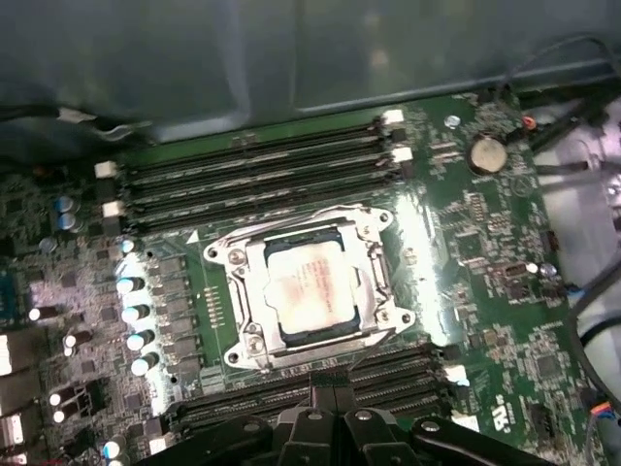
Check: the surface at (282, 268) nearer than 4 inches to camera?
Answer: nope
Estimate the extra distance from the camera to the surface at (16, 271) compared with the surface at (141, 40). Report lengths in inches. Round it. Leave out the unit.
Answer: 3
Are the camera and the surface at (386, 352) separated by more than 5 inches?
Answer: yep
What's the z-distance of the surface at (291, 442) from the camera? Report lengths in inches. Round it. Leave out the unit.
Answer: 4
the depth at the surface at (166, 318)? Report lengths in inches. Round it. Leave out the unit.
Answer: 8
For this image, is the surface at (259, 36) less than 7.2 inches away from the camera?
Answer: yep
I need the actual distance from the surface at (141, 40) to the surface at (166, 318), not the on-screen one. Report lengths in inches. Round it. Leave out the unit.
Answer: 5
